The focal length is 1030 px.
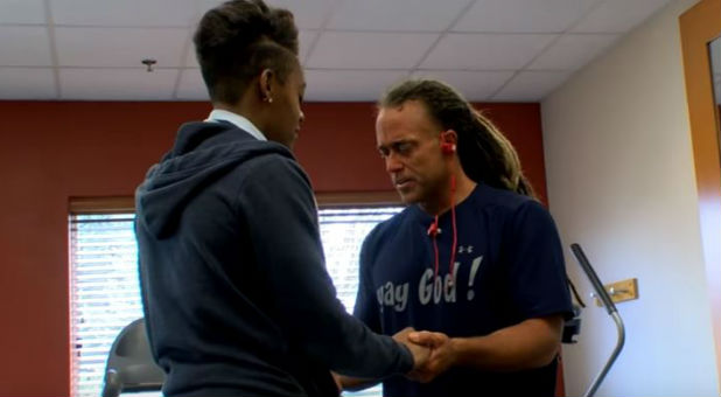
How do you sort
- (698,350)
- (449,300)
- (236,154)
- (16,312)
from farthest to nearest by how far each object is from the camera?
(16,312), (698,350), (449,300), (236,154)

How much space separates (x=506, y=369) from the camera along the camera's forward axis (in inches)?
72.0

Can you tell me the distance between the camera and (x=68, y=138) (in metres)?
5.53

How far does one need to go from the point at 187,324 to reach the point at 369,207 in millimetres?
4386

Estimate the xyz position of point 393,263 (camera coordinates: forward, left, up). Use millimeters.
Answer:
(2088, -68, -132)

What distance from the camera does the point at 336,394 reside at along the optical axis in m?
1.61

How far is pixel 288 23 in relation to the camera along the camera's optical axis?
1.69 m

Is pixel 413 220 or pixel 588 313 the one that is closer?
pixel 413 220

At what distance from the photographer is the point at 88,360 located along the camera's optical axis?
17.7 feet

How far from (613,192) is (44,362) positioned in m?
3.03

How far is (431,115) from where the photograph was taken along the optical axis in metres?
2.08

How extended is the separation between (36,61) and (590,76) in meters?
2.76

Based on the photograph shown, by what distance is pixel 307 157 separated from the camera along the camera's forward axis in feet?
18.9

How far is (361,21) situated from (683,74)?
1.41m

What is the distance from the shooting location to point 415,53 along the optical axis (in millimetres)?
4996

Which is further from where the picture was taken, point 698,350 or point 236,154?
point 698,350

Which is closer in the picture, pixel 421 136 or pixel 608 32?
pixel 421 136

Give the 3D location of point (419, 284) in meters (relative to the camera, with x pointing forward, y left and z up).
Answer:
(2.01, -0.12, -0.17)

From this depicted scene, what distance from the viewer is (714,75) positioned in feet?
13.2

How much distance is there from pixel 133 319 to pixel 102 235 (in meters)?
0.50

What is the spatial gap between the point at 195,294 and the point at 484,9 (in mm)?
3207

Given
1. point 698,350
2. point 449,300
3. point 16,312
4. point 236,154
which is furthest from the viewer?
point 16,312

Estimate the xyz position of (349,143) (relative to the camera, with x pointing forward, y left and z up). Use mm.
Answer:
(5809, 63, 313)
